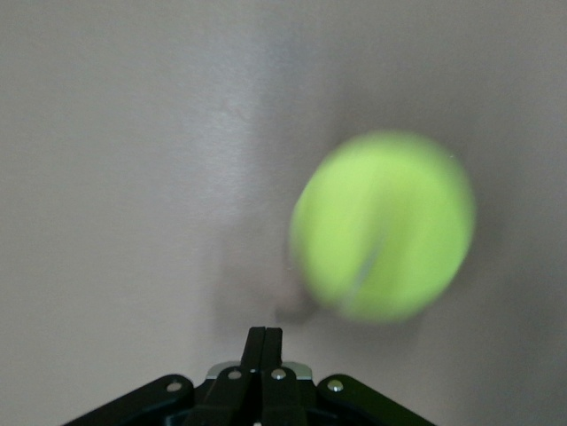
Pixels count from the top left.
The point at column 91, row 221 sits 190mm from the camera.
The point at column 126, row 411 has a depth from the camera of 98mm.
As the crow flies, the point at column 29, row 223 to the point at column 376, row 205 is 192mm.
